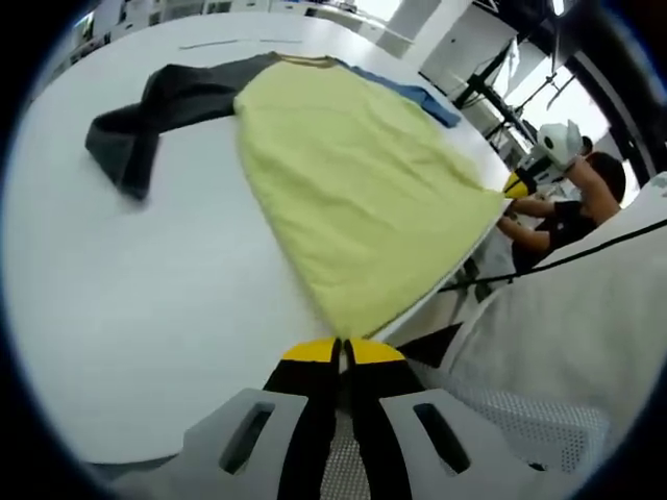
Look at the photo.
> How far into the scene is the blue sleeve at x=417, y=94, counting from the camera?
The camera is 15.8 inches from the blue sleeve at x=417, y=94.
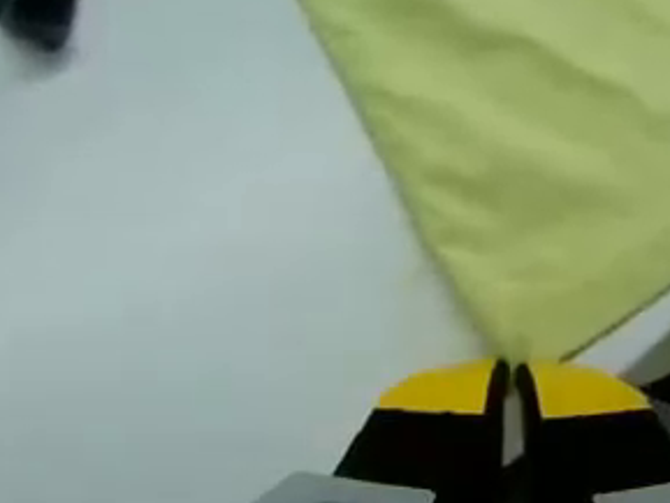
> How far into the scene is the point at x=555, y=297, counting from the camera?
The camera is 5.2 inches from the point at x=555, y=297.
